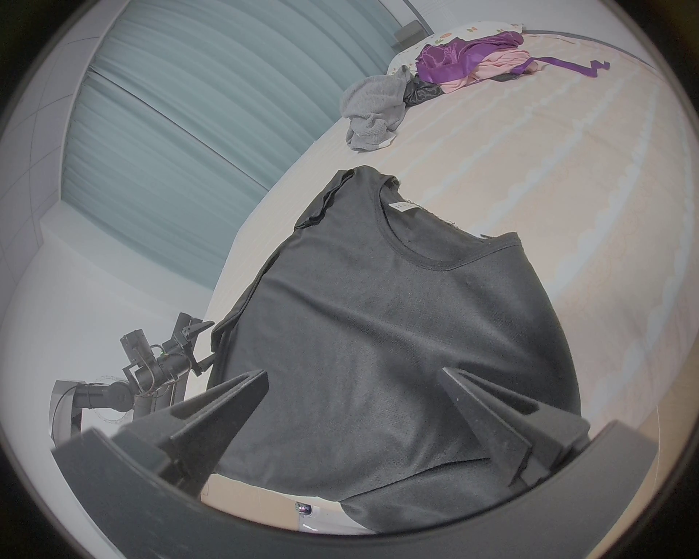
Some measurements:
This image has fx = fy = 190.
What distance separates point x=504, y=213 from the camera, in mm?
128 mm
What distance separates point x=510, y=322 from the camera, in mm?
92 mm
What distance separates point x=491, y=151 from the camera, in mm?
157 mm
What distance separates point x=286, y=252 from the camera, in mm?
376 mm
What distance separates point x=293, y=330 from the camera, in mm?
243 mm
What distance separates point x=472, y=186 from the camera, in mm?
159 mm
